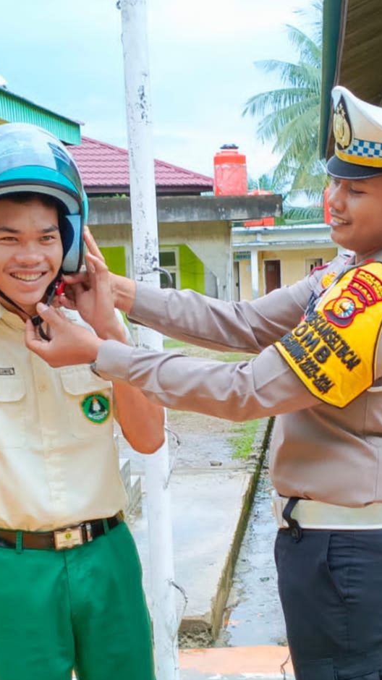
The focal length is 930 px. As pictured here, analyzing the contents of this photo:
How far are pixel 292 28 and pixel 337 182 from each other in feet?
125

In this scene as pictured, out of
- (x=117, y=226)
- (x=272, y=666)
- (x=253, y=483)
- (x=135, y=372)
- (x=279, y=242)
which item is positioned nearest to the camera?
(x=135, y=372)

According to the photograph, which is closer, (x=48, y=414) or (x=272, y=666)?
(x=48, y=414)

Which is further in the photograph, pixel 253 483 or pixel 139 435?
pixel 253 483

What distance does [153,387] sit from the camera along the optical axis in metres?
2.03

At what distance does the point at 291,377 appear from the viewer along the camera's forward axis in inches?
76.0

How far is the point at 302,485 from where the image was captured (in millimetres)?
2049

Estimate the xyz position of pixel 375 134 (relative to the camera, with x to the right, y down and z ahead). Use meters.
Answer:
(0.38, -0.43, 1.98)

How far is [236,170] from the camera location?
2032 cm

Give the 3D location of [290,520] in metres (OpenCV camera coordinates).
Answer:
(0.22, 0.41, 2.08)

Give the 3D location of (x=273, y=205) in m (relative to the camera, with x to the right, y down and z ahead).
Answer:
(1.65, -2.68, 18.96)

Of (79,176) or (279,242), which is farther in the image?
(279,242)

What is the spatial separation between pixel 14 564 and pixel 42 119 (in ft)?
33.7

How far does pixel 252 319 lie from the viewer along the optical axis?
100 inches

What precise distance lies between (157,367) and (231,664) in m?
2.34

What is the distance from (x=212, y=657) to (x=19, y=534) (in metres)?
2.22

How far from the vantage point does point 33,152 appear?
203 cm

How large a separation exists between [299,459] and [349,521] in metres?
0.18

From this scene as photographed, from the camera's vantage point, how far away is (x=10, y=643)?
2.07 metres

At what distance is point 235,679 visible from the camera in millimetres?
3774

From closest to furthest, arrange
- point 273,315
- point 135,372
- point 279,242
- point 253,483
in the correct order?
point 135,372 < point 273,315 < point 253,483 < point 279,242

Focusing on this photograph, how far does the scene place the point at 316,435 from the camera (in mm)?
2038

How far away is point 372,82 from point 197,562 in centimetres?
1527
